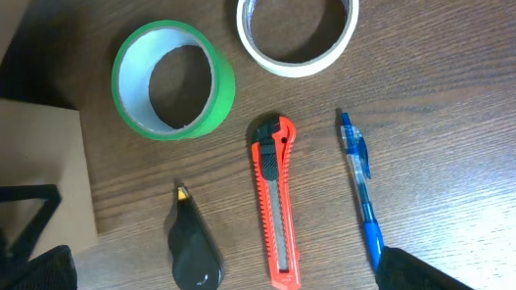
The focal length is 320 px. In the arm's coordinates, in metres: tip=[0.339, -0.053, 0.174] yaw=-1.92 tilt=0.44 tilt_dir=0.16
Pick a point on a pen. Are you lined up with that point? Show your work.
Pen: pixel (351, 133)
Spot straight below the gripper: (277, 179)
Offset right in the picture ≈ 0.057 m
Offset up in the picture ≈ 0.038 m
Picture right, in the arm's axes = (cos(yaw), sin(yaw)) = (cos(-1.92), sin(-1.92)) = (-0.342, -0.940)
Picture up, in the arm's axes = (-sin(yaw), cos(yaw)) = (0.940, -0.342)
Move = offset right × picture right + offset up × picture up = 0.057 × (-0.342, -0.940) + 0.038 × (0.940, -0.342) = (0.016, -0.067) m
New position = tip + move = (0.339, -0.053) + (0.016, -0.067) = (0.355, -0.120) m
Length of the move = √(0.016² + (-0.067)²) = 0.069 m
Lined up (within 0.02 m)? 0.069 ≥ 0.02, so no
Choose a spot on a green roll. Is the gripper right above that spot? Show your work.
Green roll: pixel (167, 34)
Spot straight below the gripper: (277, 179)
Offset right in the picture ≈ -0.084 m
Offset up in the picture ≈ 0.115 m
Picture right, in the arm's axes = (cos(yaw), sin(yaw)) = (cos(-1.92), sin(-1.92)) = (-0.342, -0.940)
Picture up, in the arm's axes = (-sin(yaw), cos(yaw)) = (0.940, -0.342)
Move = offset right × picture right + offset up × picture up = -0.084 × (-0.342, -0.940) + 0.115 × (0.940, -0.342) = (0.137, 0.040) m
New position = tip + move = (0.339, -0.053) + (0.137, 0.040) = (0.476, -0.013) m
Length of the move = √(0.137² + 0.040²) = 0.143 m
Lined up (within 0.02 m)? 0.143 ≥ 0.02, so no
